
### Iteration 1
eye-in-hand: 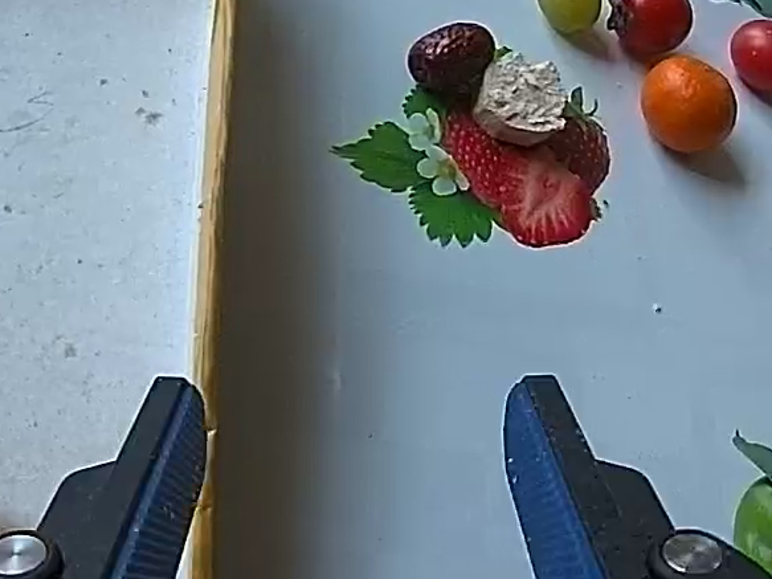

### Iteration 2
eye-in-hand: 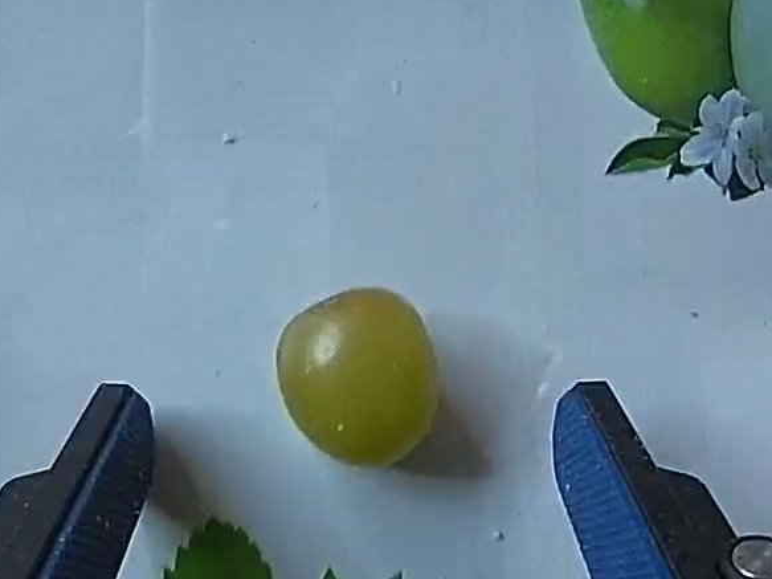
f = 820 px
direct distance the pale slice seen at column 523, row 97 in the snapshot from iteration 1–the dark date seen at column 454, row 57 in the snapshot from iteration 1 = 2.6 cm
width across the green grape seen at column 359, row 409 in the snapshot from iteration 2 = 2.4 cm
